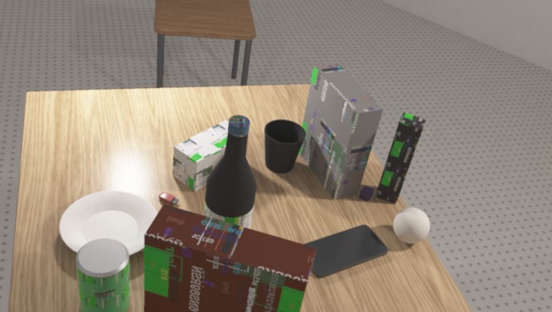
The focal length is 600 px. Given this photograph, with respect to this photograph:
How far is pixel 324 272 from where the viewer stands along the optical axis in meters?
1.022

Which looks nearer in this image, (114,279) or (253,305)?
(253,305)

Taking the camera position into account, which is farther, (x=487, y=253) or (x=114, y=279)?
(x=487, y=253)

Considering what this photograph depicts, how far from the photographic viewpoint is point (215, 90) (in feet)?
4.724

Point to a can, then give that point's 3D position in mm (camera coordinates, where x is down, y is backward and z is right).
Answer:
(103,276), at (168, -829, -240)

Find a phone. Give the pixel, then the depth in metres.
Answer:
(345, 250), 1.069 metres

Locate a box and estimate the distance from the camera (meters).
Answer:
(400, 157), 1.135 meters

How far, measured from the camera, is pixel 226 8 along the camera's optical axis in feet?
9.009

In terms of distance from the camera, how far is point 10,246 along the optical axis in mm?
2071

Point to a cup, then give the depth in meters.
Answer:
[281,152], 1.181 meters

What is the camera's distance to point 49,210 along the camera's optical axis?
1.057m

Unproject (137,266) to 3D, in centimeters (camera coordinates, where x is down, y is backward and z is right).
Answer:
(18.4, -98.5, -22.9)

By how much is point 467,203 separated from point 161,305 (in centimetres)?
213.6

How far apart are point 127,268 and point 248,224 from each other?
0.195 meters

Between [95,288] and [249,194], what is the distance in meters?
0.256

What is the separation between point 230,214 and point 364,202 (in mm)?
391

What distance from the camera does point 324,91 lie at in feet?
3.761

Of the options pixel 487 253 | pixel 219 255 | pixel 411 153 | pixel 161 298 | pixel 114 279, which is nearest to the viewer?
pixel 219 255

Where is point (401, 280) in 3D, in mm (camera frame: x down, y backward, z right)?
(218, -1042, 221)

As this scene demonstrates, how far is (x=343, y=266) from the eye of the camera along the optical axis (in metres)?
1.037

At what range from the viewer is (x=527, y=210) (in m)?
2.623
